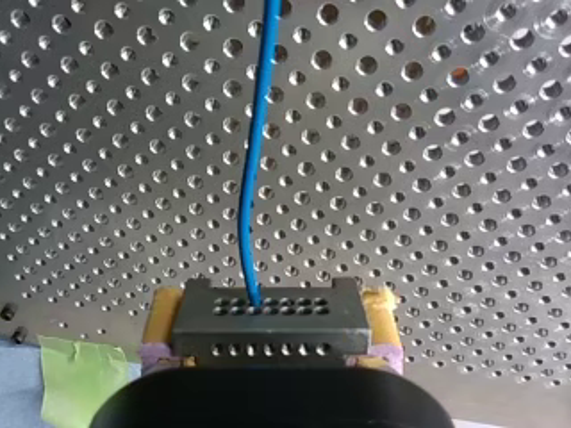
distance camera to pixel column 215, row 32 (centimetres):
24.0
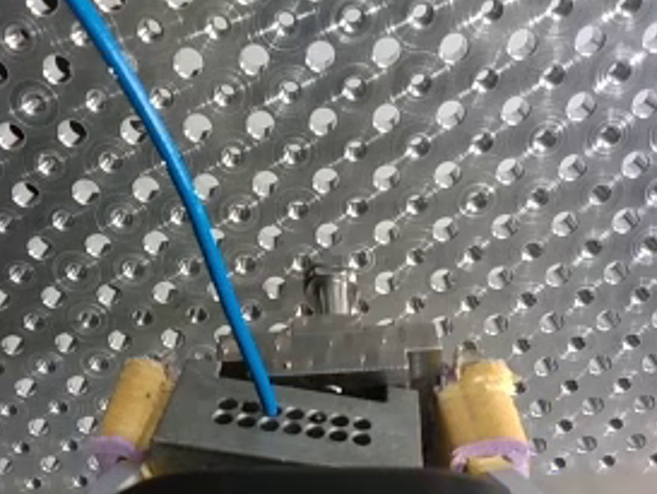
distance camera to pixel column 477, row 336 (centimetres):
28.0
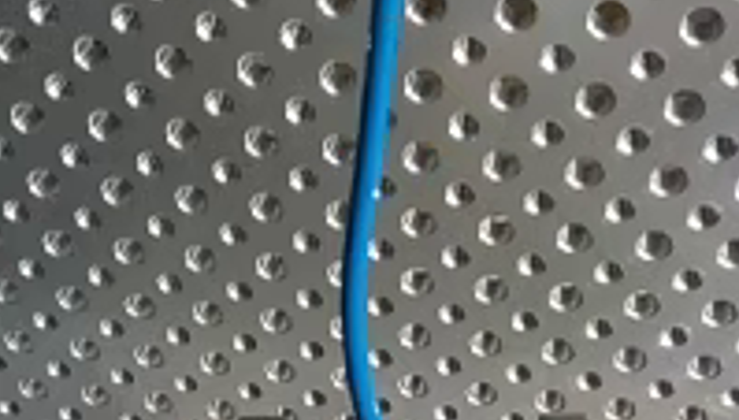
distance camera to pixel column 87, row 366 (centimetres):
33.6
